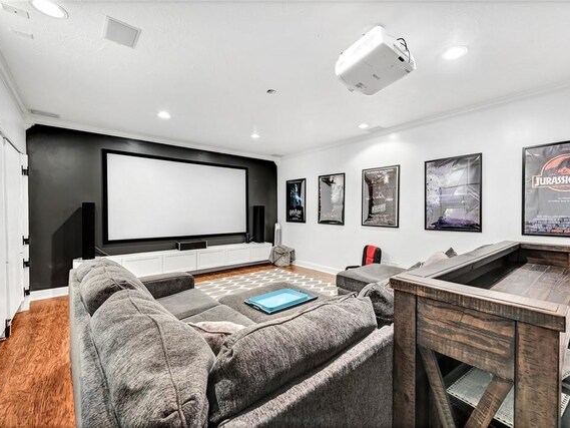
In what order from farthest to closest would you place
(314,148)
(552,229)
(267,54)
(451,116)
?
(314,148), (451,116), (552,229), (267,54)

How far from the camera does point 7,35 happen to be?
2.12 metres

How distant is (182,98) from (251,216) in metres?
3.48

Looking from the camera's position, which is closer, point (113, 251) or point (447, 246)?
point (447, 246)

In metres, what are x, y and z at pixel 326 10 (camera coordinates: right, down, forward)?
(0.27, -1.34, 1.76)

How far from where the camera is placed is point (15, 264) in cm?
330

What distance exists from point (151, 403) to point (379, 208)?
433cm

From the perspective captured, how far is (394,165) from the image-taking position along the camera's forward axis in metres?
4.25

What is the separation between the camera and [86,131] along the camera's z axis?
14.6 ft

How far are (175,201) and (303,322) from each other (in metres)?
4.85

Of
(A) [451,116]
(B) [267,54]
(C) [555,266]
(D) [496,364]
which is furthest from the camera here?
(A) [451,116]

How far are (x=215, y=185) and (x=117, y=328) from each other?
5055 millimetres

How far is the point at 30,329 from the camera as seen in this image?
3.06 metres

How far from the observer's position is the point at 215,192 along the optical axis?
229 inches

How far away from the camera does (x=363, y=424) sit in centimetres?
100

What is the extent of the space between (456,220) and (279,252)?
361 cm

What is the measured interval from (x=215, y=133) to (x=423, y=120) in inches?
130

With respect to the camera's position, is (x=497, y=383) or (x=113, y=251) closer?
(x=497, y=383)

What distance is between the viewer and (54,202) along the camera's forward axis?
4201 millimetres

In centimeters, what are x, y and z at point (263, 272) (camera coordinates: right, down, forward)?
(-41, 117, 543)

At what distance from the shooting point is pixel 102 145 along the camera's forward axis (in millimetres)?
4593

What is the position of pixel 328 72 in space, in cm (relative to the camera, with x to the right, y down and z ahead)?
(41, -134, 253)
